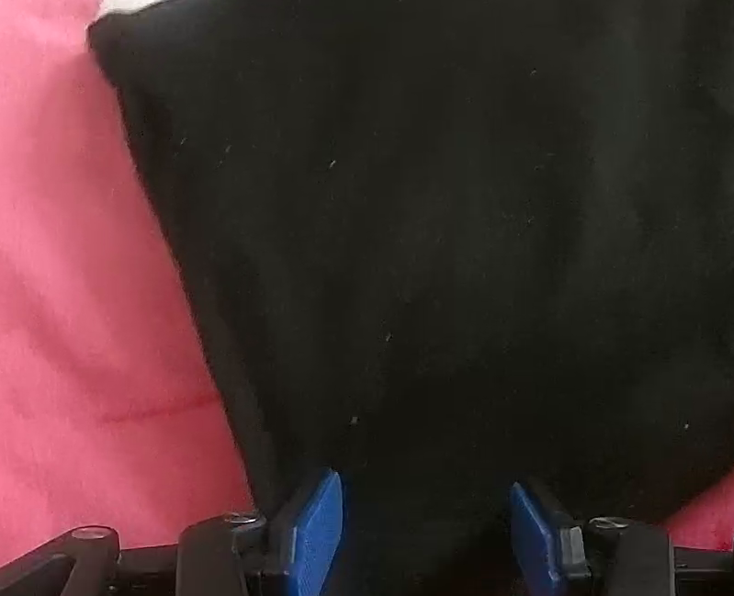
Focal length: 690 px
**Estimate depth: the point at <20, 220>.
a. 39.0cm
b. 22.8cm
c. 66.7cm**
b

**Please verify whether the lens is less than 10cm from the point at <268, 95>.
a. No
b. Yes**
a

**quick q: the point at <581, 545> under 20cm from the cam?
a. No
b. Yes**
b

